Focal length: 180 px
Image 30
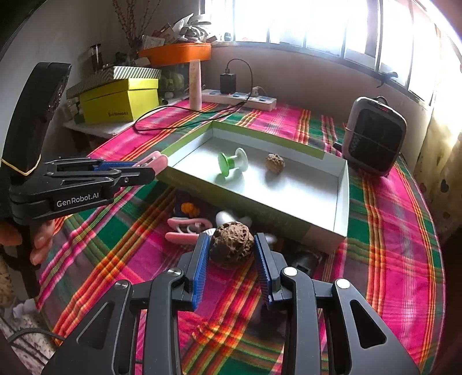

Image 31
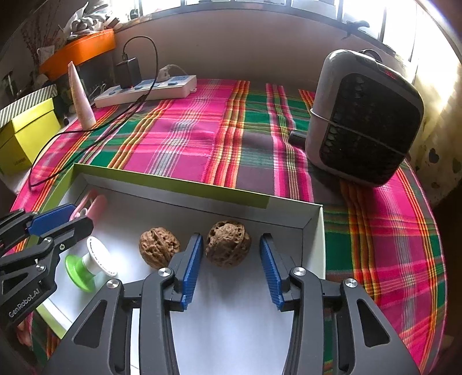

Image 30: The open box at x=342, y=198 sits 191 mm from the camera.
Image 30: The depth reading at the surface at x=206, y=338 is 107 mm.
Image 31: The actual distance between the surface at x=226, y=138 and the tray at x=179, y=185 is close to 106 mm.
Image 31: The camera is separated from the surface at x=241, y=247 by 106 mm.
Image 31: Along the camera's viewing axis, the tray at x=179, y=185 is 124 mm out.
